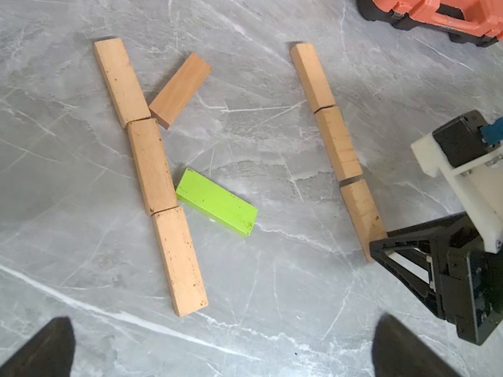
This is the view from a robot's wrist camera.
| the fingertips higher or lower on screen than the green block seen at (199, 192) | lower |
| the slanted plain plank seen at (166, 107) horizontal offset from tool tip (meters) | 0.049 left |
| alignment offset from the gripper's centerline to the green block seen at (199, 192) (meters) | 0.019 left / 0.070 down |
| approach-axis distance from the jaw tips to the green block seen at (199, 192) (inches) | 6.9 |
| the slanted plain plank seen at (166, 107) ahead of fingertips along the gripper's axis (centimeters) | 21.8 |
